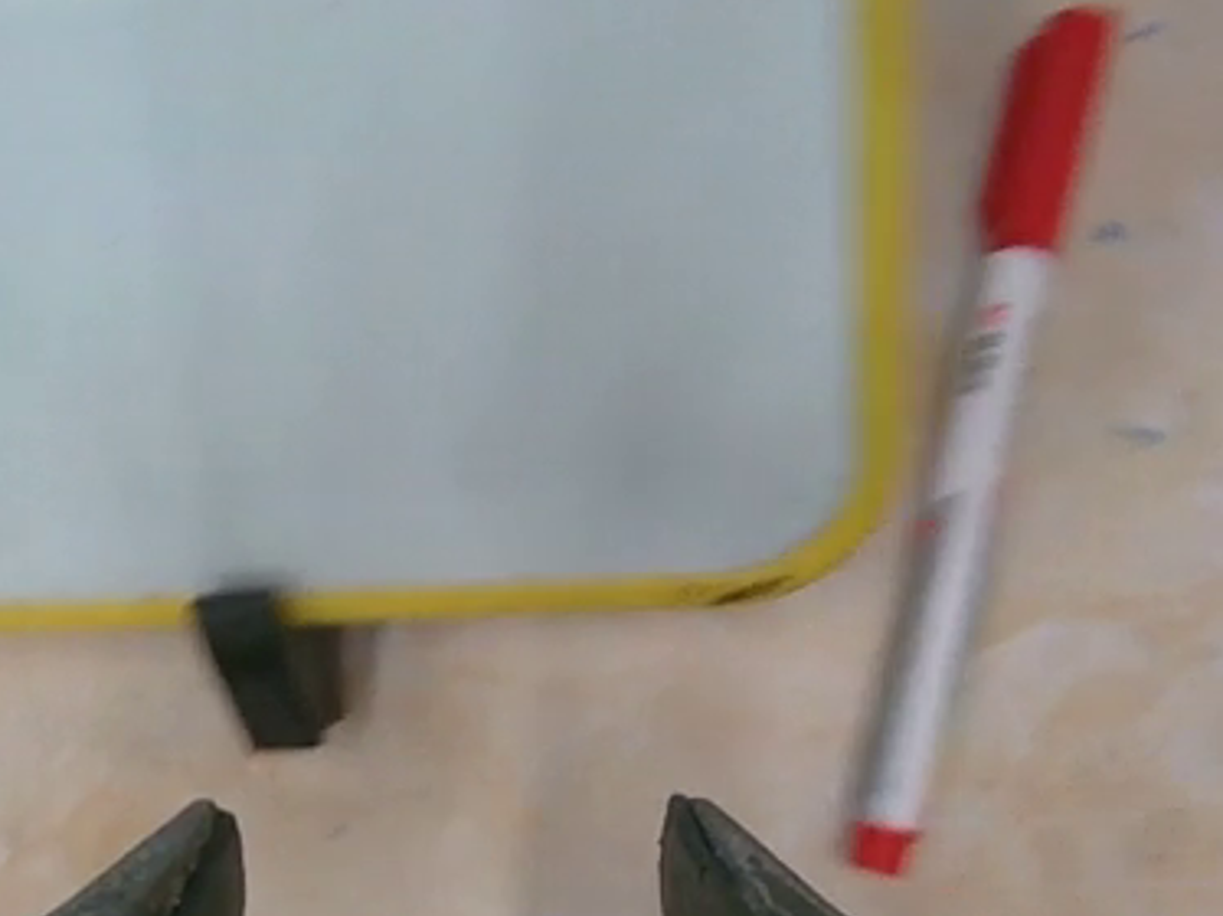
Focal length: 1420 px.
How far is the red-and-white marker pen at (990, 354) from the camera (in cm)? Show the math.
Physical size ≈ 14.0 cm
Endpoints: (868, 872), (1071, 12)
Size in pixels = √((1071 - 868)² + (872 - 12)²) = 884 px
Distance from the camera = focal length · physical size / size in pixels = 1420 · 14.0 / 884 = 22.5 cm
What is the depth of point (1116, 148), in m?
0.230
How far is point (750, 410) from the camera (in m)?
0.181
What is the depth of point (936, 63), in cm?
24.0
